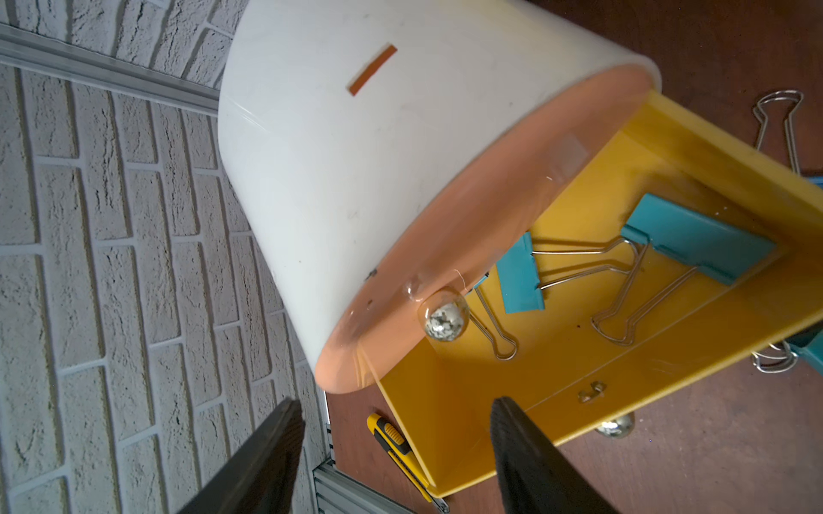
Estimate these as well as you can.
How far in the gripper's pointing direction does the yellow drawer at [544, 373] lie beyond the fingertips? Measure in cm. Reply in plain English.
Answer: Around 8.7 cm to go.
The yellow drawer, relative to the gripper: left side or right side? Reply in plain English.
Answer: Looks like right.
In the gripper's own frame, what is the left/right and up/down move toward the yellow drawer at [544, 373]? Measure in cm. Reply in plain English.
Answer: Move 10.3 cm to the right and 7.7 cm down.
